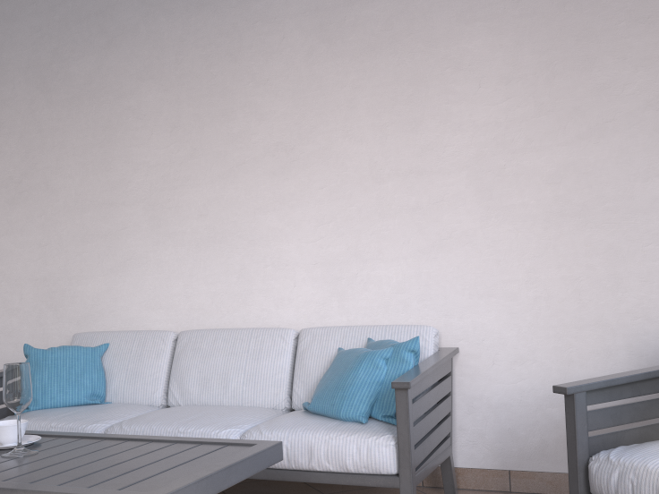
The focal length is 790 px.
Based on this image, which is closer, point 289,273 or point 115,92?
point 289,273

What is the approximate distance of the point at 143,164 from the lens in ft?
14.1

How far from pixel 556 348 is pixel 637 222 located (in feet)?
2.07

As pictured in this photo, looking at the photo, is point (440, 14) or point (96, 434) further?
point (440, 14)

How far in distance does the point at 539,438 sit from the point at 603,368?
0.41 metres

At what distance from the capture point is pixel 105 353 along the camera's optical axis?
4.07 meters

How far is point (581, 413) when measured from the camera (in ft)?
8.45

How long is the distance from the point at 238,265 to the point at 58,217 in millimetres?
1207

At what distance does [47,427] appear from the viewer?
11.5 ft

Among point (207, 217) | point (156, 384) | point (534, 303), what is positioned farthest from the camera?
point (207, 217)

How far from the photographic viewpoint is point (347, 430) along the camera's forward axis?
9.91 ft

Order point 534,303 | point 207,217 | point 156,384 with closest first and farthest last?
point 534,303 < point 156,384 < point 207,217

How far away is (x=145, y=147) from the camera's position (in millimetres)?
4304

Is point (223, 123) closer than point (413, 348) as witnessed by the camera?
No

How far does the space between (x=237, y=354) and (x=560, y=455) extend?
60.1 inches

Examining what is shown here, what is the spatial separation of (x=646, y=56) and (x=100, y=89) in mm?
2801

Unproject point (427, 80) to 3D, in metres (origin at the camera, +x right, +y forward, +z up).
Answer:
(0.45, 3.73, 0.77)

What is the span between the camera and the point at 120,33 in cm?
439

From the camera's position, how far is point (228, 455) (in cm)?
230

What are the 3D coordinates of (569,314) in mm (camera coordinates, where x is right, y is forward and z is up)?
(1036, 3468, -293)

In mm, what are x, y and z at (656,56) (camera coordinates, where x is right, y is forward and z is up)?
(1354, 3375, 787)

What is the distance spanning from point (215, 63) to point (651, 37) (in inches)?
82.0

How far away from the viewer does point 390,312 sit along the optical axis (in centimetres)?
377
